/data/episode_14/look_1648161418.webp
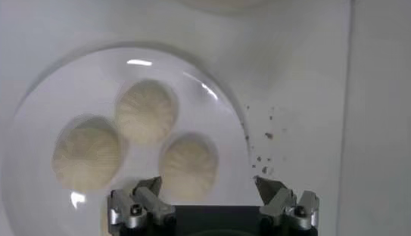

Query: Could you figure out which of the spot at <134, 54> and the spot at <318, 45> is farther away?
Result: I think the spot at <318, 45>.
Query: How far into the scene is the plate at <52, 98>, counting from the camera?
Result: Looks like 30.1 centimetres.
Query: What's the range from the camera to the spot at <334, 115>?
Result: I'd estimate 42.0 centimetres.
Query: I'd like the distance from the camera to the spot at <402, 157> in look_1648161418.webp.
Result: It's about 34.5 centimetres away.
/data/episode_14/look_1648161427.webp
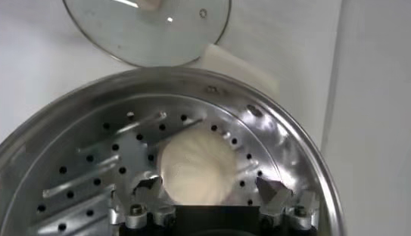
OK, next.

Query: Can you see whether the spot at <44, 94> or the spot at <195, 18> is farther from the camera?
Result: The spot at <195, 18>.
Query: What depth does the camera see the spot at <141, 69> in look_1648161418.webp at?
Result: About 33.5 centimetres.
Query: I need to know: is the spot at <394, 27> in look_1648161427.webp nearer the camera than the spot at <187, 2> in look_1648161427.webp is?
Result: no
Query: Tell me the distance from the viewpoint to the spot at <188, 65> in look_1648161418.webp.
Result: The depth is 34.2 centimetres.
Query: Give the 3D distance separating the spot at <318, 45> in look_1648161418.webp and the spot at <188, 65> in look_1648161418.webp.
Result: Best guess: 23.2 centimetres.
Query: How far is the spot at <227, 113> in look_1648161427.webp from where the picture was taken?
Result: The camera is 25.0 centimetres from the spot at <227, 113> in look_1648161427.webp.
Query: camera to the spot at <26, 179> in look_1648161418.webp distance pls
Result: Looks like 29.0 centimetres.
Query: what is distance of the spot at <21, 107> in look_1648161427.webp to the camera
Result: Its depth is about 33.7 centimetres.
